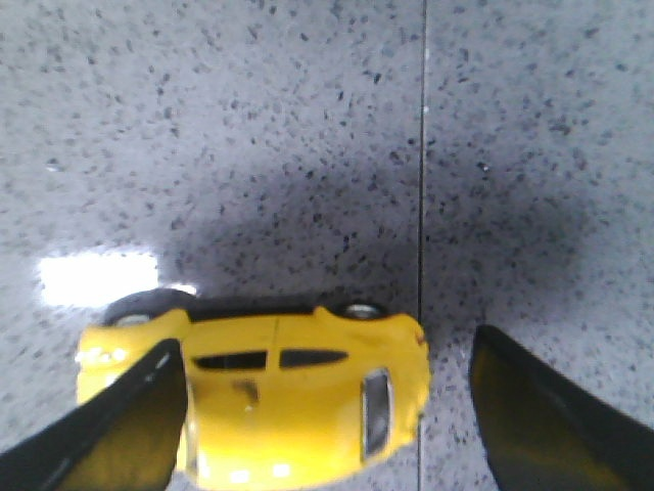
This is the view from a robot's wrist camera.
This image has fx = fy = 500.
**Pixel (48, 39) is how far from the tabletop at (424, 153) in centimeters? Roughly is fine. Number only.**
11

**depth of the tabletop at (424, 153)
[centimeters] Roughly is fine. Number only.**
15

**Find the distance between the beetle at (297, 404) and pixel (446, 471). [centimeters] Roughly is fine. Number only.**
8

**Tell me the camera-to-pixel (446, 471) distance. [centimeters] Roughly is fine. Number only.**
17

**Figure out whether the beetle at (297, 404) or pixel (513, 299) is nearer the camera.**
beetle at (297, 404)

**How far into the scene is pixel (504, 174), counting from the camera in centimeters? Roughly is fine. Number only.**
16

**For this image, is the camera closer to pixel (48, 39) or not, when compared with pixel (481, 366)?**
no

